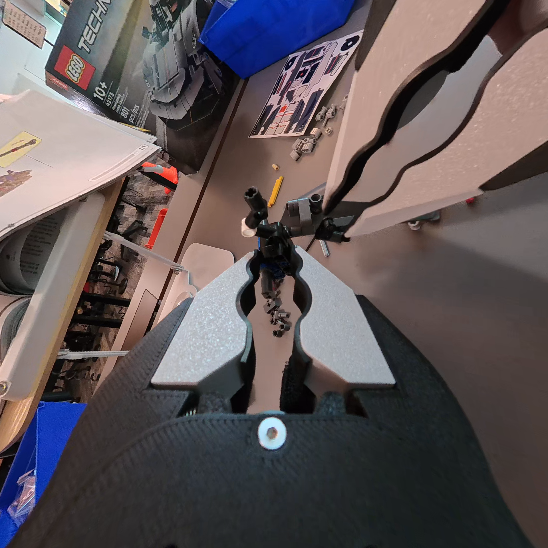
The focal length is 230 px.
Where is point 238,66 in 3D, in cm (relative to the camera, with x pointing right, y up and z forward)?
(-7.3, 42.3, 46.9)

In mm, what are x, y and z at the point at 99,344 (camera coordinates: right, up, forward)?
(-2547, -1025, 3350)

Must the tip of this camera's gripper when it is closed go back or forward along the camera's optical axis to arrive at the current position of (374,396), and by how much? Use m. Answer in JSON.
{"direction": "back", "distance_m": 0.092}

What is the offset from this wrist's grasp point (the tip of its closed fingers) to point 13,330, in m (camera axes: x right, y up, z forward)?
(-0.238, -0.067, 0.058)

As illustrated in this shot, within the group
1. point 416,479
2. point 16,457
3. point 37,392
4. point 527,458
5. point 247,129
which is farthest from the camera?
point 16,457

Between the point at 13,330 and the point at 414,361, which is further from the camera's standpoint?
the point at 13,330

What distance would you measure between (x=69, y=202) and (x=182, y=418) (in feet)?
0.82

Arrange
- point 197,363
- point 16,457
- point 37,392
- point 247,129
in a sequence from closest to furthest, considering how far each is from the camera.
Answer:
point 197,363 → point 37,392 → point 247,129 → point 16,457

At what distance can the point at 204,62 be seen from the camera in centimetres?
46.3

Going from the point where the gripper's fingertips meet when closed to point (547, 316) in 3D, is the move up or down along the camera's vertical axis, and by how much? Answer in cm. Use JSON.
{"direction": "down", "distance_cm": 3.9}

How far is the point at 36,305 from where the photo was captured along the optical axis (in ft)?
0.69

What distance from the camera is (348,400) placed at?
0.204ft

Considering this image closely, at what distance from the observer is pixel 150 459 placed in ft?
0.15

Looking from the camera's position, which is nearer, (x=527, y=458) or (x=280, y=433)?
(x=280, y=433)

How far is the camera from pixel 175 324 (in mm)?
81

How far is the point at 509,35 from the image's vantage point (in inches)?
3.48

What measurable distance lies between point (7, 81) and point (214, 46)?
25.996 ft

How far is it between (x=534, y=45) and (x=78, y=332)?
16.046 feet

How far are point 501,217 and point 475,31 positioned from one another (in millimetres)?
124

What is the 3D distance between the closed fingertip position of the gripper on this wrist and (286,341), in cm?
11.8

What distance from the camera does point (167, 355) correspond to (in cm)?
7.0

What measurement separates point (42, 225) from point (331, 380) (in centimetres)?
30.8

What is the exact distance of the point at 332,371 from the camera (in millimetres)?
65

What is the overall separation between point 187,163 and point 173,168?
2717 mm

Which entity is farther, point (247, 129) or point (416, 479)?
point (247, 129)

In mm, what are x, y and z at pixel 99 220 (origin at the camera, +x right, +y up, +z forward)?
(-195, 60, 257)

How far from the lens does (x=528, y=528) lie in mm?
110
